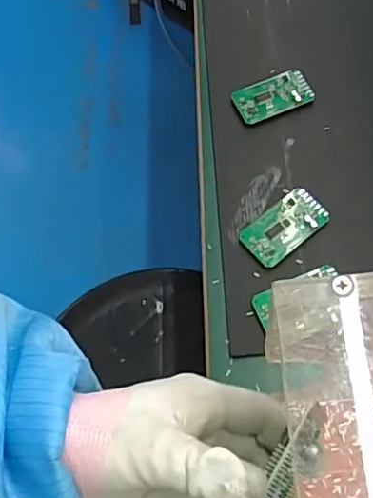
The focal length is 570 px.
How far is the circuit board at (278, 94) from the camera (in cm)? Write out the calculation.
Edges: (236, 111), (308, 83)
Actual size ≈ 7.4 cm
Size in pixels = √((308 − 236)² + (111 − 83)²) = 77 px
Distance = focal length × actual size ÷ size in pixels = 570 × 7.4 ÷ 77 = 54.8 cm
